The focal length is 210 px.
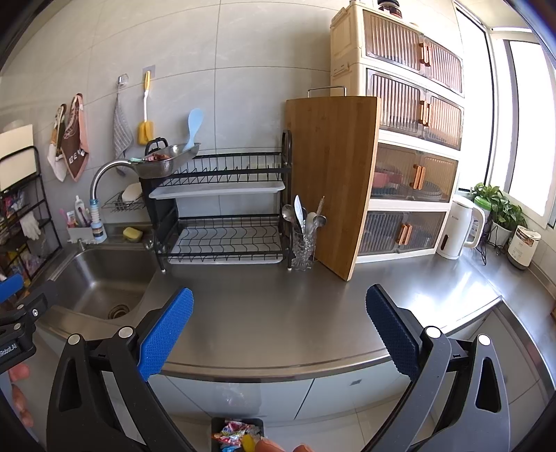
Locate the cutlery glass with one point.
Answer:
(303, 250)

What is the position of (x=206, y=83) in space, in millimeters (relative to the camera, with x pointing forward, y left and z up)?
(576, 242, 489)

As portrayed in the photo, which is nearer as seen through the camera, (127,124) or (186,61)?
(186,61)

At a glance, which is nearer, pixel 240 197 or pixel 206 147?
pixel 206 147

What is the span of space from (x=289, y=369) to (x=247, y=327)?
141 millimetres

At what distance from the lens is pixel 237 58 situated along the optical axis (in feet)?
1.779

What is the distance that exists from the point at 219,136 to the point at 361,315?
0.705 m

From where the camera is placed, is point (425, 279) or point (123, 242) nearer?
point (425, 279)

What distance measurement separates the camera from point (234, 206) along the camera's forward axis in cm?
79.9

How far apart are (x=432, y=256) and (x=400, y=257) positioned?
17.8cm

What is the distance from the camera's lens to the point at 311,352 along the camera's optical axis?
1.283 feet

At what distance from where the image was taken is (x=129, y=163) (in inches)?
20.78

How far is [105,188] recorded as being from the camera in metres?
0.684

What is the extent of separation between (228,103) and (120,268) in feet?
2.677

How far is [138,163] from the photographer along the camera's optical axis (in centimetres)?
39.2

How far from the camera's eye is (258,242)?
0.704 meters

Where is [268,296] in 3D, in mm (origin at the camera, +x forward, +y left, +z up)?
(541, 24, -179)

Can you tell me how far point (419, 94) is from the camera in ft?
1.366

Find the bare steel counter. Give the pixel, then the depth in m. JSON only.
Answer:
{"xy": [278, 313], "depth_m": 0.491}
